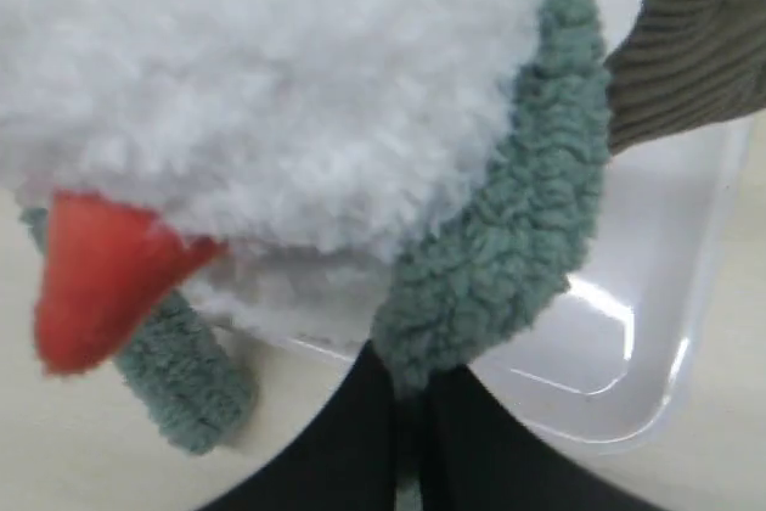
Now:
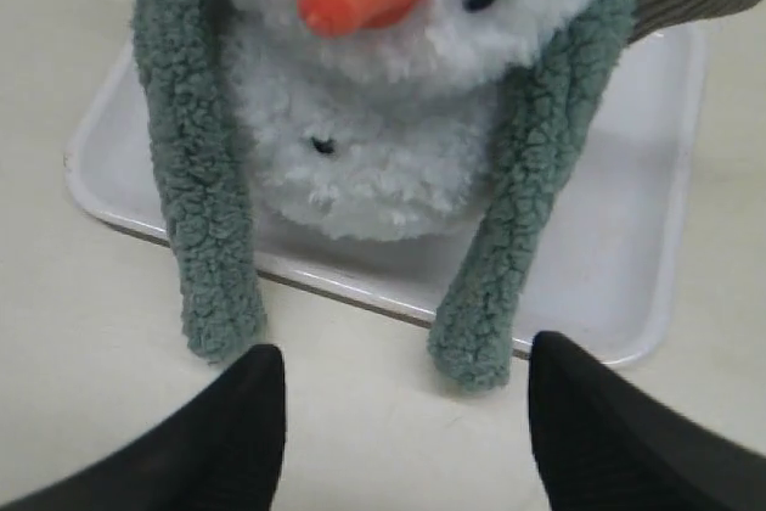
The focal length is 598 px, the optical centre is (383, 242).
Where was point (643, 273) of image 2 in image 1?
[642, 319]
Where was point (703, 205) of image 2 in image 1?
[724, 223]
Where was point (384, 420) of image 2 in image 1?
hidden
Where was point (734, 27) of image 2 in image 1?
out of view
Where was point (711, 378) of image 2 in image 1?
[718, 444]
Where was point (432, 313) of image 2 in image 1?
hidden
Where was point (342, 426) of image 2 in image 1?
hidden
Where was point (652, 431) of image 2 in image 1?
on the gripper
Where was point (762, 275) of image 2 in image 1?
out of view
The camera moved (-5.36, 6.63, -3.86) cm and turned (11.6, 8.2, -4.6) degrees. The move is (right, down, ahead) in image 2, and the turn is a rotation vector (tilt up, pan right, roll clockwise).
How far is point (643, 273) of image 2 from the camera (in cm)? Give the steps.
In image 1: (642, 319)
Lens distortion: small
Without the rotation = (642, 319) rotated by (-11.6, -8.2, 4.6) degrees = (544, 458)
Disparity in y = 458 − 273 = 185 px
Pixels from centre = 458 − 242 = 216 px
Depth = (focal length × move down − pixels from centre × move ahead) ÷ disparity = (598 × 6.63 − 216 × (-3.86)) ÷ 185 = (3964.74 − (-833.76)) ÷ 185 = 4798.5 ÷ 185 = 25.9 cm
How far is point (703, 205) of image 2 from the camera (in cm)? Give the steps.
In image 1: (724, 223)
Lens distortion: small
Without the rotation = (724, 223) rotated by (-11.6, -8.2, 4.6) degrees = (619, 365)
Disparity in y = 365 − 205 = 160 px
Pixels from centre = 365 − 242 = 123 px
Depth = (focal length × move down − pixels from centre × move ahead) ÷ disparity = (598 × 6.63 − 123 × (-3.86)) ÷ 160 = (3964.74 − (-474.78)) ÷ 160 = 4439.52 ÷ 160 = 27.7 cm
